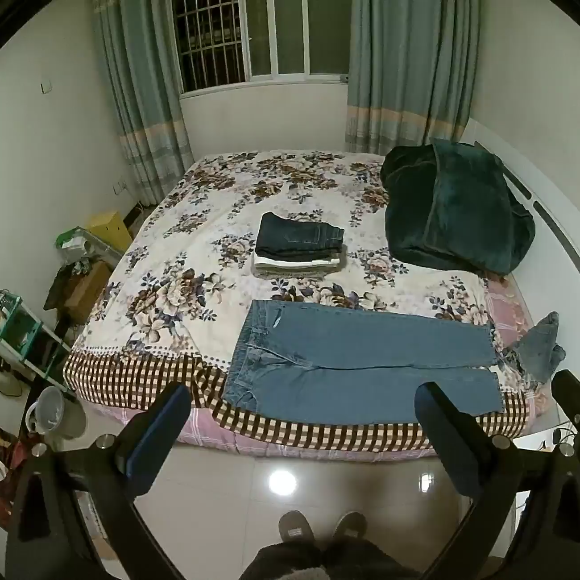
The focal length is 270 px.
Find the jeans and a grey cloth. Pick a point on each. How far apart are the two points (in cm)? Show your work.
Jeans: pixel (282, 238), depth ≈ 92.7 cm
Grey cloth: pixel (304, 363), depth ≈ 78.6 cm
Gap in the image plane ≈ 40.6 cm
Depth gap = 92.7 - 78.6 = 14.1 cm
Straight-line distance = √(gap in the image plane² + depth gap²) = √(40.6² + 14.1²) = 43.0 cm
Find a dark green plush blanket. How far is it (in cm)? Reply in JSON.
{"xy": [453, 214], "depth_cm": 90.0}
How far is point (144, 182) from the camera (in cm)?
203.5
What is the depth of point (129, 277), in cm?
103.2
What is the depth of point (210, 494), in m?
0.912
